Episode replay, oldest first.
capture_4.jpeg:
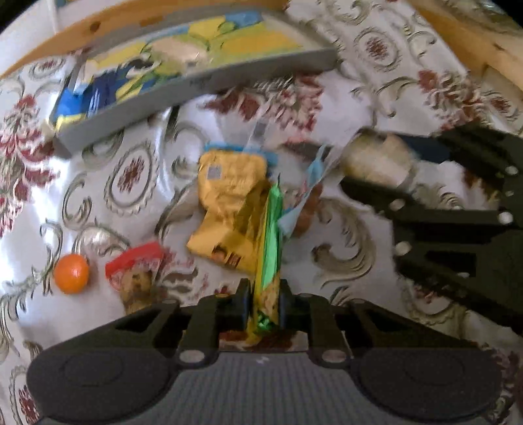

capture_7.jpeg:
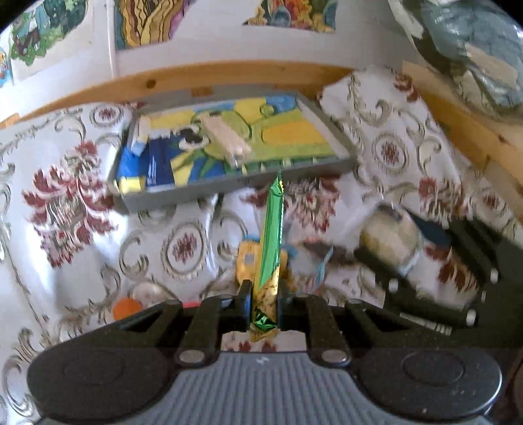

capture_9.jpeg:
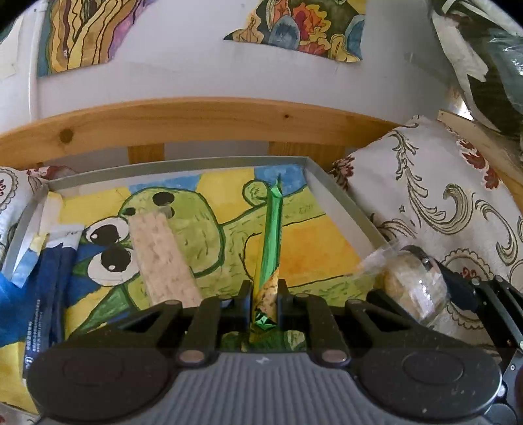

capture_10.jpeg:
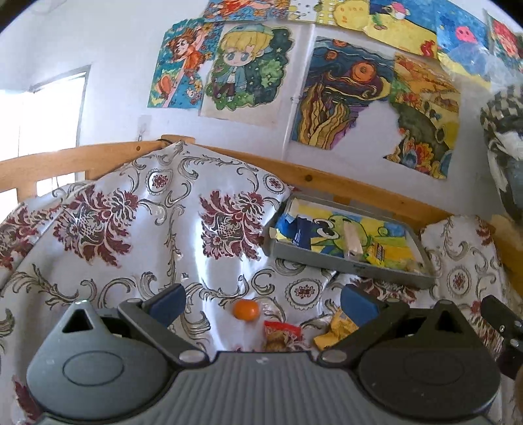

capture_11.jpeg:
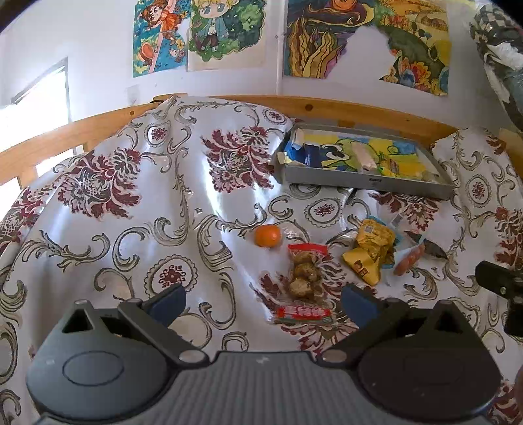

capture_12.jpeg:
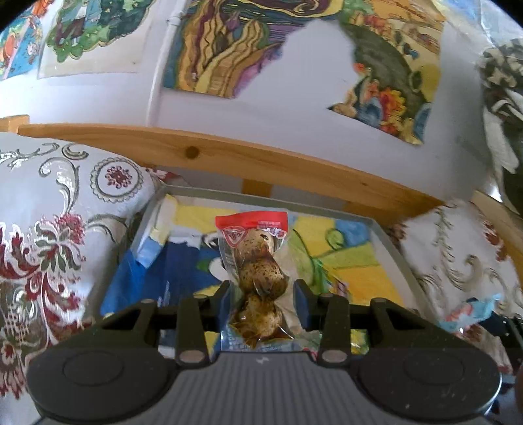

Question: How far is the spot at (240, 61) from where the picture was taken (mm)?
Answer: approx. 334 mm

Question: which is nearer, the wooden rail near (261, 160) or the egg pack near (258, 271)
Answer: the egg pack

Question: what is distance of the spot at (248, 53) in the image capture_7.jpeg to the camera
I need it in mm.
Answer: approx. 464 mm

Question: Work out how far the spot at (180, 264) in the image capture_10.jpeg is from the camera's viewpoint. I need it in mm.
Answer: approx. 350 mm

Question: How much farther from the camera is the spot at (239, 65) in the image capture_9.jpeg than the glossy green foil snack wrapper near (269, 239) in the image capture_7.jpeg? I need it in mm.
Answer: 155 mm

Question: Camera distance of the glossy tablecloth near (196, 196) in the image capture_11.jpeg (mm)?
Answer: approx. 349 mm

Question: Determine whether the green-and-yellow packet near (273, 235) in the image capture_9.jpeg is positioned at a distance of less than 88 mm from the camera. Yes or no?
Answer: no

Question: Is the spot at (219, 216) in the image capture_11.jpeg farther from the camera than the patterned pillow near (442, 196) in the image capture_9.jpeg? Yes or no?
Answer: yes

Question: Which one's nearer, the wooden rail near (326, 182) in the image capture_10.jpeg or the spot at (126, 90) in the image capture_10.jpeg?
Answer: the wooden rail near (326, 182) in the image capture_10.jpeg

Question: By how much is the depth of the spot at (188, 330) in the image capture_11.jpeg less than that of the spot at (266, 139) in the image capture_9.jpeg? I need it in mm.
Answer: 86 mm

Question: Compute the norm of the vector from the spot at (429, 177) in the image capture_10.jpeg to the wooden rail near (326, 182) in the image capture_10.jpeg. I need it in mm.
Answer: approx. 356 mm

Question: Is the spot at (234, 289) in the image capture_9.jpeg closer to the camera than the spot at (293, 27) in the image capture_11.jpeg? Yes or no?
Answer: yes

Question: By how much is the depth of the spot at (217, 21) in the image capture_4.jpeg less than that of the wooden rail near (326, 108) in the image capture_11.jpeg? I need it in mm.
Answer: 263 mm

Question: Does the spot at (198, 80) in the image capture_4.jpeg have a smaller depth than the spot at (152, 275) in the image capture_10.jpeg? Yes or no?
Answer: yes

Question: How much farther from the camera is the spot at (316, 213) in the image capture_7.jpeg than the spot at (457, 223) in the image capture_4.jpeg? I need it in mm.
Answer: 240 mm

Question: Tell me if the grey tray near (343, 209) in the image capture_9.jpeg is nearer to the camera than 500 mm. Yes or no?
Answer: yes

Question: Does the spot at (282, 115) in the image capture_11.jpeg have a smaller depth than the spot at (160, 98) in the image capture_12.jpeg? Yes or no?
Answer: no

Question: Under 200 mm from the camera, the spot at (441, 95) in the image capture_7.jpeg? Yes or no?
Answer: no

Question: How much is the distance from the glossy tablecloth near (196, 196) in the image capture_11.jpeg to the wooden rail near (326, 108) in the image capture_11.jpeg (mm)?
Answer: approx. 456 mm

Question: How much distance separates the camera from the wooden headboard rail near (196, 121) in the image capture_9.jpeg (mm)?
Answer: approx. 262 mm

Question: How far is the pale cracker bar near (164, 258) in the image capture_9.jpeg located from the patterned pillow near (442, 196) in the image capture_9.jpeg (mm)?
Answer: approx. 281 mm

